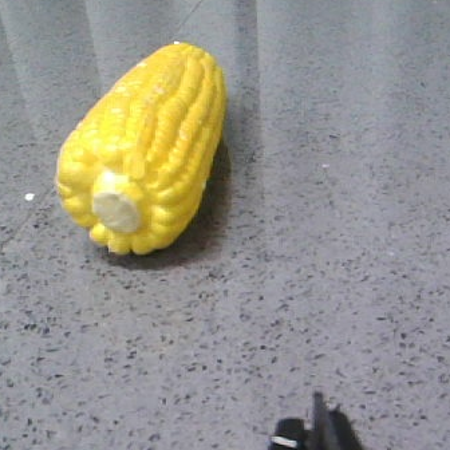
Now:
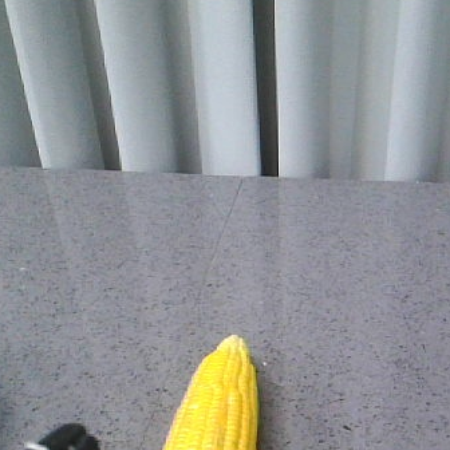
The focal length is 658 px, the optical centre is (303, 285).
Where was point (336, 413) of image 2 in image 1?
[321, 127]
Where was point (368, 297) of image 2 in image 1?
[358, 55]
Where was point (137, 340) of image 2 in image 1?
[85, 80]
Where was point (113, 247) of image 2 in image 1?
[64, 23]
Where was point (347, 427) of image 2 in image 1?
[334, 136]
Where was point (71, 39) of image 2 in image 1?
out of view
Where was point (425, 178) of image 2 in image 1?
out of view
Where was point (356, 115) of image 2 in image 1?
out of view
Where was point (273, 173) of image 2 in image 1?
out of view
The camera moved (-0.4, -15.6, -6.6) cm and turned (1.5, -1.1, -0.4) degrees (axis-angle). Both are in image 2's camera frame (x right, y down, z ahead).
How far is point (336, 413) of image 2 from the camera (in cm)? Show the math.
Same point in image 1: (321, 127)
Lens distortion: small
Corrected for the turn = (321, 127) rotated by (-1.5, 1.1, 0.4) degrees = (335, 145)
Disparity in y = 145 - 413 = -268 px
Pixels from centre = 145 - 285 = -140 px
Depth = (focal length * move down - pixels from centre * move ahead) / disparity = (658 * (-15.6) - (-140) * (-6.6)) / (-268) = (-10264.8 - 924) / (-268) = -11188.8 / (-268) = 41.7 cm
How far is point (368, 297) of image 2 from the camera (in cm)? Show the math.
Same point in image 1: (358, 55)
Lens distortion: small
Corrected for the turn = (358, 55) rotated by (-1.5, 1.1, 0.4) degrees = (372, 74)
Disparity in y = 74 - 297 = -223 px
Pixels from centre = 74 - 285 = -211 px
Depth = (focal length * move down - pixels from centre * move ahead) / disparity = (658 * (-15.6) - (-211) * (-6.6)) / (-223) = (-10264.8 - 1392.6) / (-223) = -11657.4 / (-223) = 52.3 cm
